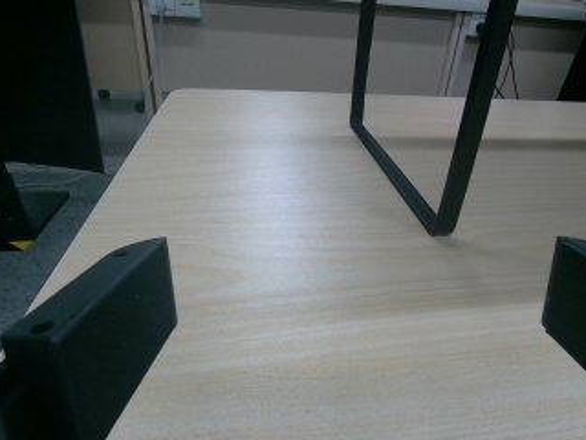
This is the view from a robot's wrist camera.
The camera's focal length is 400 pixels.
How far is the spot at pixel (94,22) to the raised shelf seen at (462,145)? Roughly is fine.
1586 millimeters
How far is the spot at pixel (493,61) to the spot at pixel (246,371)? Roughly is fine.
158 millimeters
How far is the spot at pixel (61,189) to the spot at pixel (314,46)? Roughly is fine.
1091 millimeters
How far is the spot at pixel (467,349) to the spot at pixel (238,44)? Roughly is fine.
1534 millimeters
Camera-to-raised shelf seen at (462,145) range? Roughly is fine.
184 millimeters
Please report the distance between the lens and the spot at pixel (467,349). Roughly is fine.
150 millimeters
